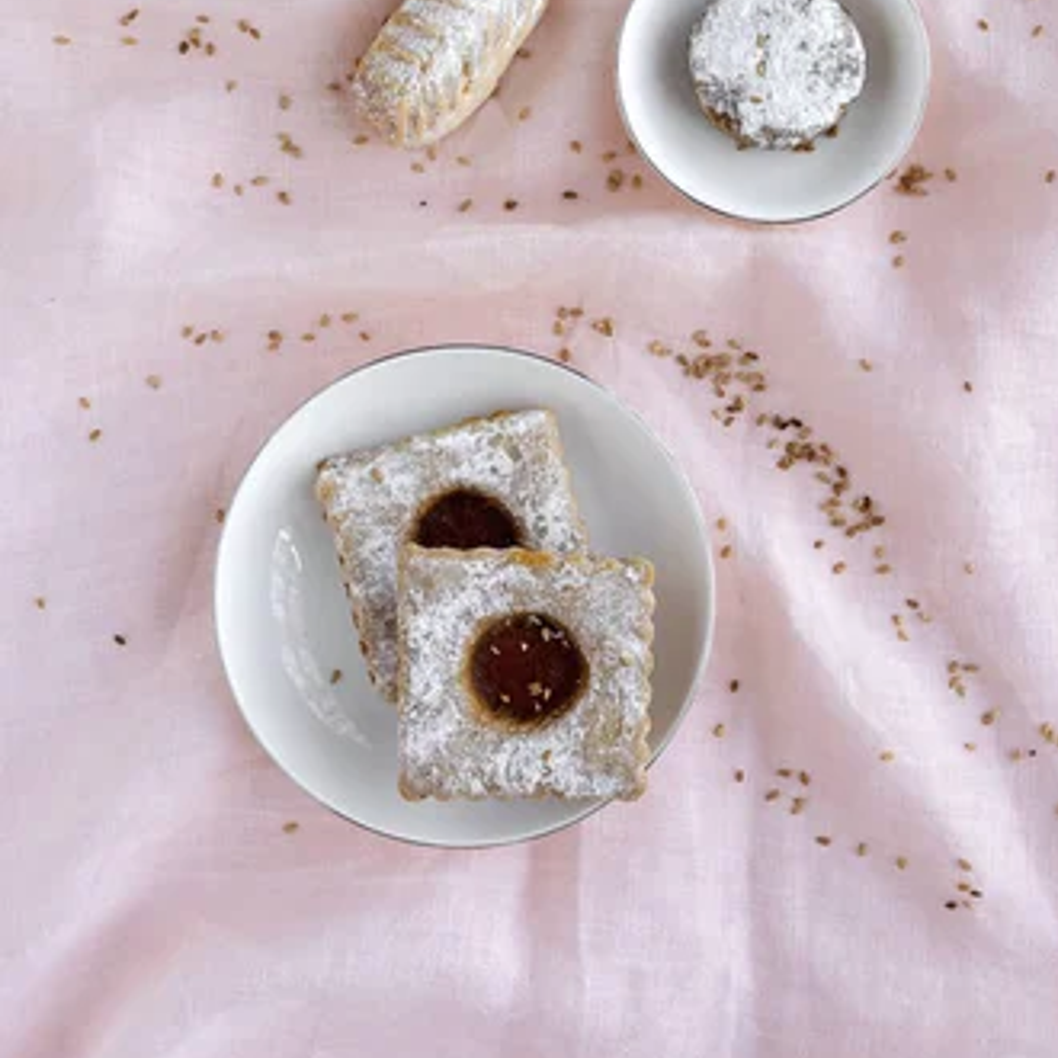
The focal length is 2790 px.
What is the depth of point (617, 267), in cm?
84.5
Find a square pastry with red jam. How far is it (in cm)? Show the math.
Pixel: (444, 511)
Edge pixels: (341, 572), (559, 440)
Apparent size = sqrt((559 - 341)^2 + (572 - 440)^2) = 255 px
Physical size: about 7.4 cm
Depth = focal length * physical size / apparent size = 2790 * 7.4 / 255 = 81.0 cm
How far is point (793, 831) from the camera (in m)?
0.851
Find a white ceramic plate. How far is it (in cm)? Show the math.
Pixel: (312, 597)
Edge pixels: (242, 706), (646, 431)
Apparent size = sqrt((646 - 242)^2 + (706 - 431)^2) = 489 px
Physical size: about 14.5 cm
Depth = focal length * physical size / apparent size = 2790 * 14.5 / 489 = 82.7 cm
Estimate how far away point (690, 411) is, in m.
0.849
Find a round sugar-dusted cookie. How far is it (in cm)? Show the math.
Pixel: (777, 62)
Edge pixels: (706, 8), (841, 117)
Apparent size = sqrt((841 - 706)^2 + (117 - 8)^2) = 174 px
Physical size: about 5.1 cm
Depth = focal length * physical size / apparent size = 2790 * 5.1 / 174 = 81.8 cm
